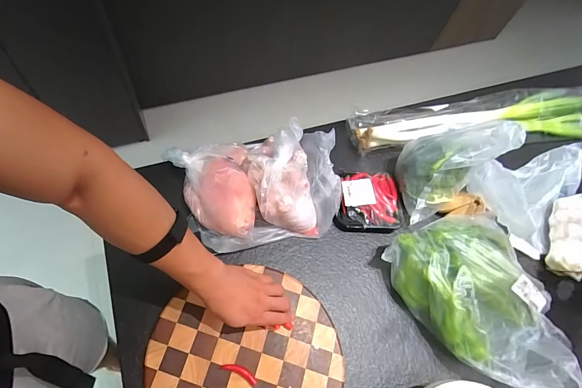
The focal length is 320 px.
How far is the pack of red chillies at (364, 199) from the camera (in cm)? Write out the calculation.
Endpoints: (335, 218), (402, 218)
Actual size ≈ 14.0 cm
Apparent size = 402 − 335 = 67 px
Depth = focal length × actual size / apparent size = 320 × 14.0 / 67 = 66.9 cm
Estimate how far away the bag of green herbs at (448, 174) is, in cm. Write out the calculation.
Endpoints: (407, 214), (522, 126)
Actual size ≈ 27.6 cm
Apparent size = √((522 − 407)² + (214 − 126)²) = 145 px
Depth = focal length × actual size / apparent size = 320 × 27.6 / 145 = 60.9 cm
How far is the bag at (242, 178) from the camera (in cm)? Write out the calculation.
Endpoints: (184, 202), (333, 165)
Actual size ≈ 30.1 cm
Apparent size = √((333 − 184)² + (202 − 165)²) = 154 px
Depth = focal length × actual size / apparent size = 320 × 30.1 / 154 = 62.5 cm
